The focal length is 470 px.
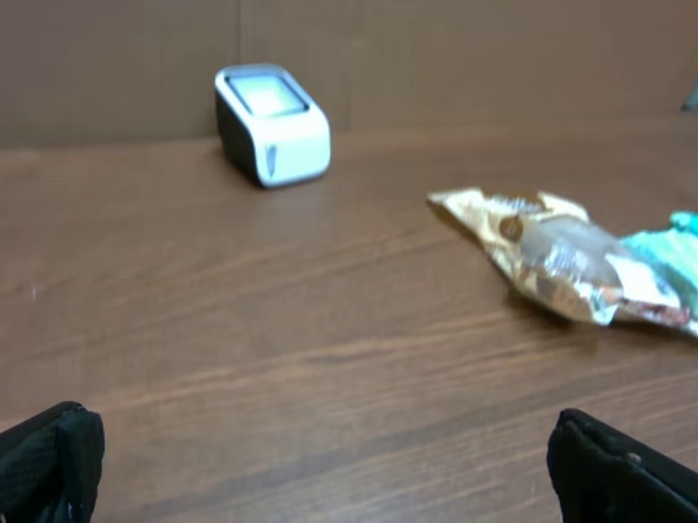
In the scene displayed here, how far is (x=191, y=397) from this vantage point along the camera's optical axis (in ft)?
0.877

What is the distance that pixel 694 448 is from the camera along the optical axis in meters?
0.282

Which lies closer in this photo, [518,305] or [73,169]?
[518,305]

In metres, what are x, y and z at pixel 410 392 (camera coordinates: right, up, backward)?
(0.037, -0.080, -0.290)

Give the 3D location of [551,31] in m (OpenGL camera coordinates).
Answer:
(0.289, 0.329, -0.688)

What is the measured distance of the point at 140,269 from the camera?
1.166ft

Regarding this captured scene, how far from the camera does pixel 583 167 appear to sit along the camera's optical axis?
0.615 m

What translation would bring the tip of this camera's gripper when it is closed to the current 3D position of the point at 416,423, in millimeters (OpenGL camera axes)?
(45, -59, -178)

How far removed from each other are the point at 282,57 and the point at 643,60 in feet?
1.970

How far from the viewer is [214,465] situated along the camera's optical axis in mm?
236

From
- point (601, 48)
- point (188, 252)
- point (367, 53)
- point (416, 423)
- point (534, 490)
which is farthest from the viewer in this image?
point (601, 48)

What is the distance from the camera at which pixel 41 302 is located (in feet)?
1.031

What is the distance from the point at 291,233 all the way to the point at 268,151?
95mm

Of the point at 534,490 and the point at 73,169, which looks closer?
the point at 534,490

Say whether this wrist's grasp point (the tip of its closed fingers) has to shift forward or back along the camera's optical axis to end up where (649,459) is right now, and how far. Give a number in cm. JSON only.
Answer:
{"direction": "back", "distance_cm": 2.2}

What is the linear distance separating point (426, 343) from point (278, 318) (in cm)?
10.4

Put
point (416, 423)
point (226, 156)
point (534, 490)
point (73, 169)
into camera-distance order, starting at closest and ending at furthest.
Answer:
point (534, 490), point (416, 423), point (73, 169), point (226, 156)

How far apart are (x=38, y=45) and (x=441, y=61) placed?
1.587 feet

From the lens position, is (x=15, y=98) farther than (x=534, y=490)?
Yes

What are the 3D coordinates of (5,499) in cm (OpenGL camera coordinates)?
(-5.2, -3.6, -6.8)

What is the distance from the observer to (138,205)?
431 millimetres

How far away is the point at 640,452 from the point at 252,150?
0.433 metres

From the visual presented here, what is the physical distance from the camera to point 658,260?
15.56 inches

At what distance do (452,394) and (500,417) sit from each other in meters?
0.030

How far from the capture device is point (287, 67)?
57.4 cm

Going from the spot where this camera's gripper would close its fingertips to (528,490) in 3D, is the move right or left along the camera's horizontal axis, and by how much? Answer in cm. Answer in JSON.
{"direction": "right", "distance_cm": 9.9}

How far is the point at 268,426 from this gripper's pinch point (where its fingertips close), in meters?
0.178
